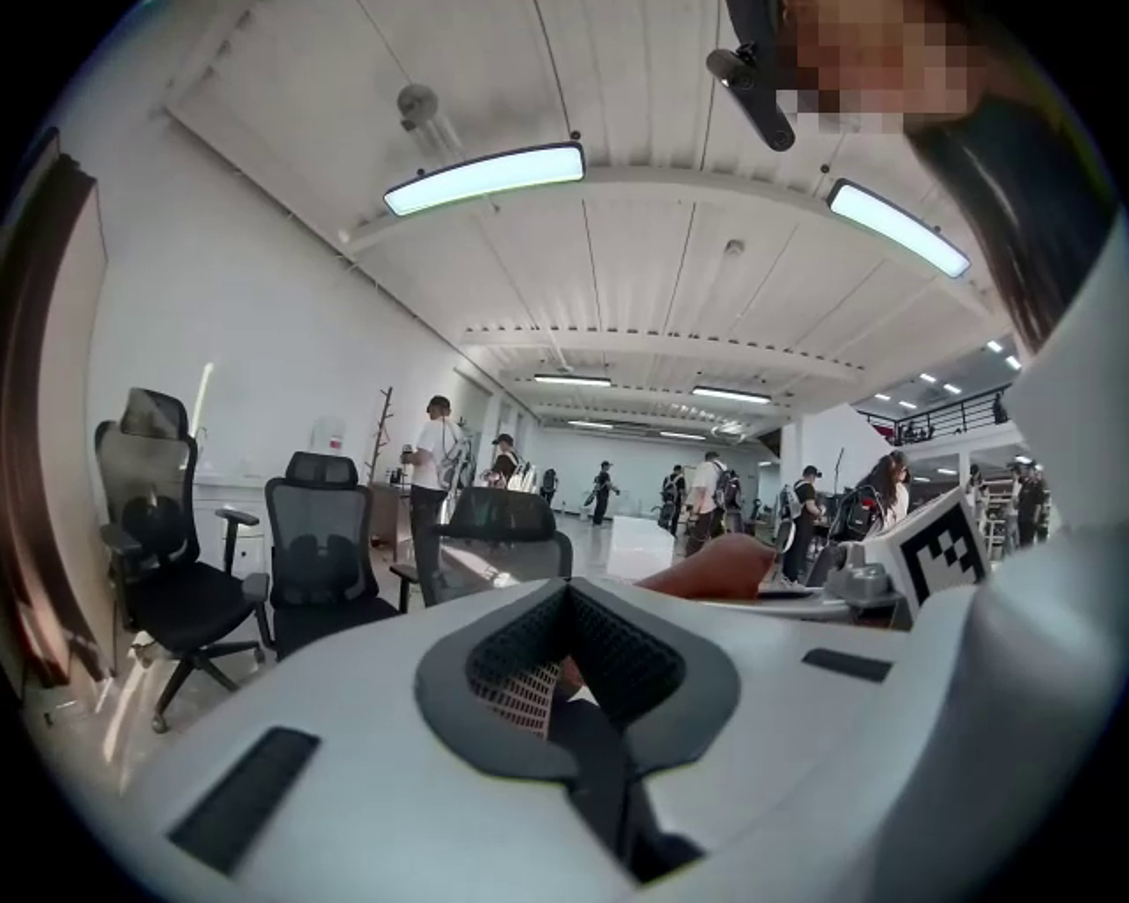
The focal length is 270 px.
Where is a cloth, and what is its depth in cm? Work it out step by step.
Position in the image: (441, 438)
Endpoints: (423, 487), (446, 418)
Size in the image = √((446 - 423)² + (487 - 418)²) = 73 px
Actual size ≈ 62.5 cm
Depth = focal length · actual size / size in the image = 270 · 62.5 / 73 = 231.2 cm
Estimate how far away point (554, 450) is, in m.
5.093
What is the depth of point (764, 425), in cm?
431.8
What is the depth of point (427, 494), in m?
2.126
